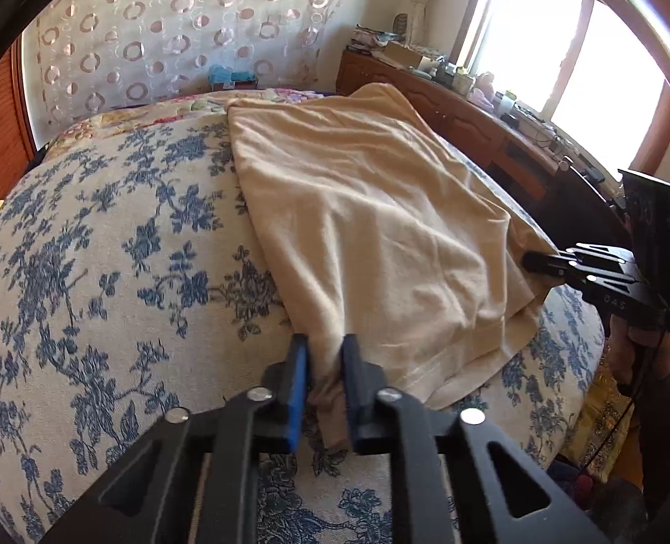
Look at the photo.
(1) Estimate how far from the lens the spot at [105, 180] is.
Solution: About 6.8 inches
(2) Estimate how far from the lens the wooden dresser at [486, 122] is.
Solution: About 40.1 inches
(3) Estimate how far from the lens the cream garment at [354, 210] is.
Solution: About 6.3 inches
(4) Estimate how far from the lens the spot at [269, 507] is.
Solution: About 3.1 inches
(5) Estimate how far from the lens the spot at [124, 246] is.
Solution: About 5.5 inches
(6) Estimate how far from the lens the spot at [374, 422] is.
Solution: About 2.7 inches
